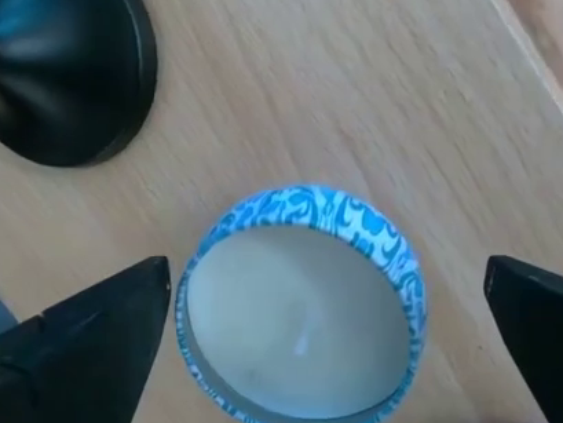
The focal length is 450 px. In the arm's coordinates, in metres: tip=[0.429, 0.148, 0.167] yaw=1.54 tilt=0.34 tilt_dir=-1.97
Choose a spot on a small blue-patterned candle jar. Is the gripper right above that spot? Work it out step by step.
Small blue-patterned candle jar: at (303, 299)
Spot straight below the gripper: (337, 271)
Offset right in the image ≈ -0.005 m
Offset up in the image ≈ -0.003 m
Image right, in the arm's axes = (cos(yaw), sin(yaw)) = (cos(1.54), sin(1.54)) = (0.031, 1.000)
Image up, in the arm's axes = (-sin(yaw), cos(yaw)) = (-1.000, 0.031)
Move = offset right × image right + offset up × image up = -0.005 × (0.031, 1.000) + (-0.003) × (-1.000, 0.031) = (0.003, -0.005) m
Target = tip + move = (0.429, 0.148) + (0.003, -0.005) = (0.432, 0.143) m
Length of the move = √(0.003² + (-0.005)²) = 0.006 m
Lined up (within 0.02 m)? 0.006 < 0.02, so yes
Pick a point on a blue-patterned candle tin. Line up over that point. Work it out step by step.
Blue-patterned candle tin: at (318, 208)
Spot straight below the gripper: (337, 271)
Offset right in the image ≈ -0.001 m
Offset up in the image ≈ 0.019 m
Image right, in the arm's axes = (cos(yaw), sin(yaw)) = (cos(1.54), sin(1.54)) = (0.031, 1.000)
Image up, in the arm's axes = (-sin(yaw), cos(yaw)) = (-1.000, 0.031)
Move = offset right × image right + offset up × image up = -0.001 × (0.031, 1.000) + 0.019 × (-1.000, 0.031) = (-0.019, 0.000) m
Target = tip + move = (0.429, 0.148) + (-0.019, 0.000) = (0.410, 0.148) m
Length of the move = √((-0.019)² + 0.000²) = 0.019 m
Lined up before moving (within 0.02 m)? 0.019 < 0.02, so yes
